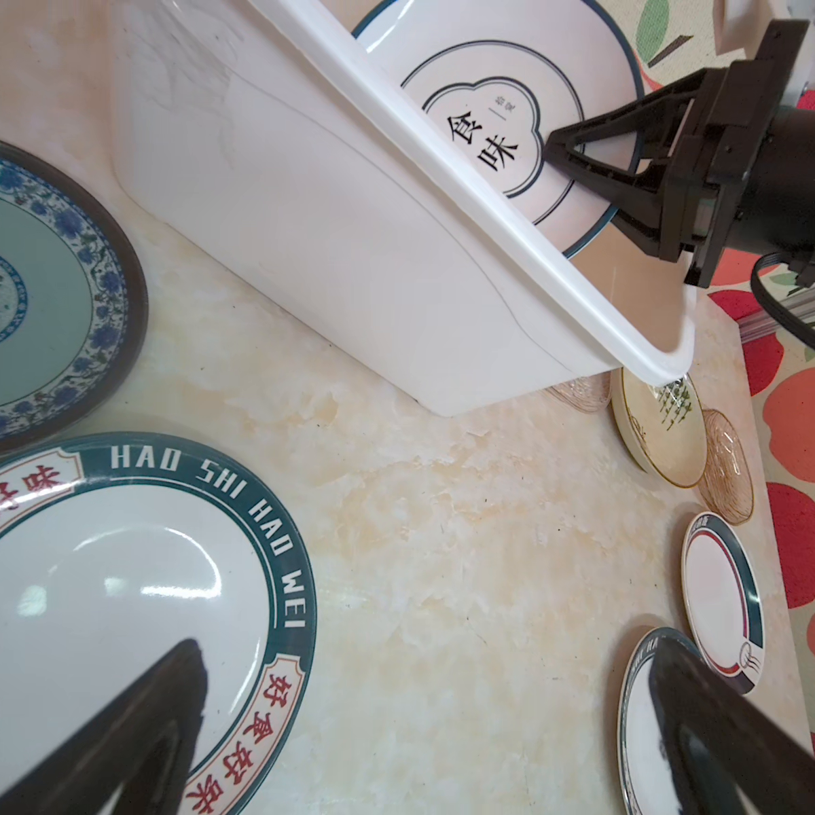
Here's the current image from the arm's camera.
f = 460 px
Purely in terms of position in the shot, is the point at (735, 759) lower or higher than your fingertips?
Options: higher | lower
lower
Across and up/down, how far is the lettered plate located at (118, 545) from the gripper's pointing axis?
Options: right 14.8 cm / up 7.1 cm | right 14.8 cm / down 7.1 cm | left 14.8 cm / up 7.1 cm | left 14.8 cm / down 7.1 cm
left 14.8 cm / down 7.1 cm
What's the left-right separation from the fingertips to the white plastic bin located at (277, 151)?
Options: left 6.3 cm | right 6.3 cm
left 6.3 cm
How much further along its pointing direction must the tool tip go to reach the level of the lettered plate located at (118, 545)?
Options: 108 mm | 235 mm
108 mm
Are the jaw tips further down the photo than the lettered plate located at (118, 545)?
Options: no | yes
yes
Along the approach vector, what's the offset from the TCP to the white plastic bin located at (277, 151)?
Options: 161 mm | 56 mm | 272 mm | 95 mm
161 mm
